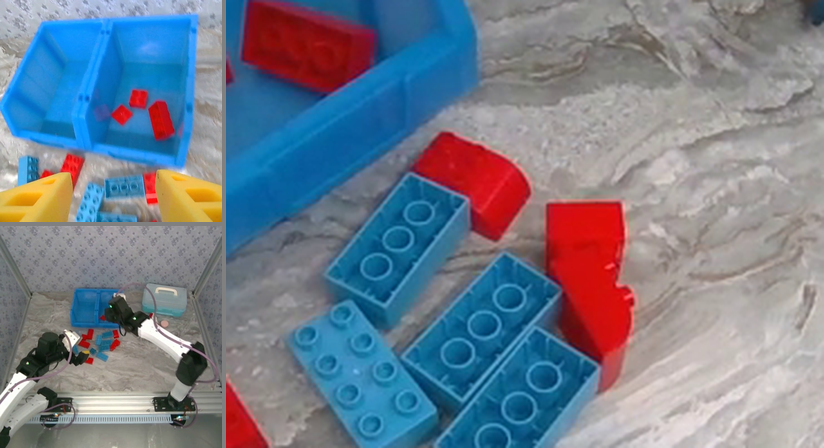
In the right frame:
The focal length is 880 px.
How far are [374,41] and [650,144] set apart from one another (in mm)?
142

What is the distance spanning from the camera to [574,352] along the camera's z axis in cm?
33.1

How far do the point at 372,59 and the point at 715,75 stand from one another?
6.75 inches

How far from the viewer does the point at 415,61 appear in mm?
385

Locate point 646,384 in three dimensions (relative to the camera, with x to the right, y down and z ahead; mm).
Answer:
(48, 65, 351)

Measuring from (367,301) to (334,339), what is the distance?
0.067 feet

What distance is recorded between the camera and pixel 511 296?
0.355 meters

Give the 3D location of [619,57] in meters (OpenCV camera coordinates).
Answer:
(0.048, -0.084, 0.468)

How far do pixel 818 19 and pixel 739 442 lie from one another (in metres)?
0.239

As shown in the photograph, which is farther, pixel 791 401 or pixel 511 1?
pixel 511 1

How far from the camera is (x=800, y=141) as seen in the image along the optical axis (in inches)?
16.95

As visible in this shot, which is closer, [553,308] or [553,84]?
[553,308]

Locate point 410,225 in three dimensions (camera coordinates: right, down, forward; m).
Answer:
(-0.049, 0.001, 0.373)

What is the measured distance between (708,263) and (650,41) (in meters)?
0.142

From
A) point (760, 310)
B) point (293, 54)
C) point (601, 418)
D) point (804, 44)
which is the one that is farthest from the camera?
point (804, 44)

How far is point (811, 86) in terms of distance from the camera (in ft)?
1.489

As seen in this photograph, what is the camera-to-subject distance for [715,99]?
1.472ft

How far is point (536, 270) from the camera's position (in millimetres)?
385

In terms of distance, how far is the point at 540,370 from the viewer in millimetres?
332

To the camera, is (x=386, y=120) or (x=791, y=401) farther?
(x=386, y=120)

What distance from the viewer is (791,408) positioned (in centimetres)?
34.5

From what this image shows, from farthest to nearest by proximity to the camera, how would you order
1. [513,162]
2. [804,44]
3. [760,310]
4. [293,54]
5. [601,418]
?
[804,44] > [293,54] > [513,162] > [760,310] > [601,418]

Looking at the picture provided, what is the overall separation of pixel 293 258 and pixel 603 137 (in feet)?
0.516
